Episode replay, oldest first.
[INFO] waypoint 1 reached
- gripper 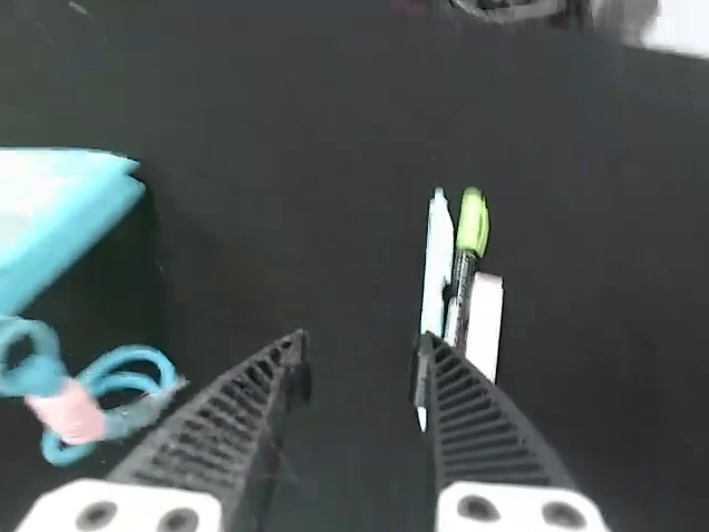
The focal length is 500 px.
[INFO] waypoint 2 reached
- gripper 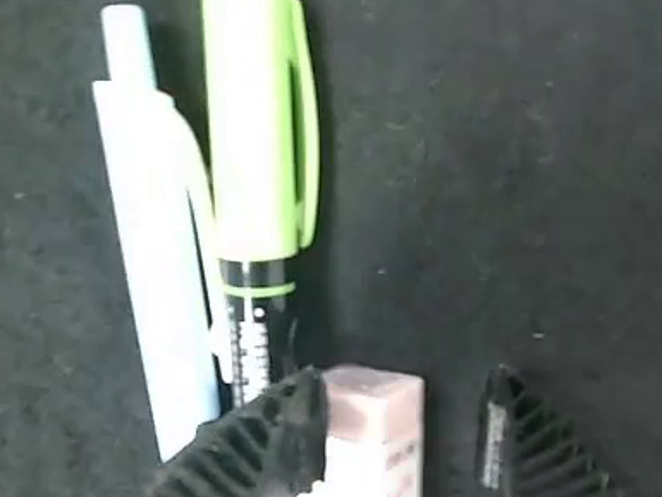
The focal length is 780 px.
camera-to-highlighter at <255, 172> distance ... 11.3cm
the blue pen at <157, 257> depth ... 11.8cm
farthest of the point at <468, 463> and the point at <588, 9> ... the point at <468, 463>
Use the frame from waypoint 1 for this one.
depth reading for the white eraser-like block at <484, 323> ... 27.2cm
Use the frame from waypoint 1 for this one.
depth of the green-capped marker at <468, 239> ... 29.0cm
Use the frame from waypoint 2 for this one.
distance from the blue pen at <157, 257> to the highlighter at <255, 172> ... 2.0cm
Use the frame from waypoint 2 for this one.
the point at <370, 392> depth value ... 11.8cm
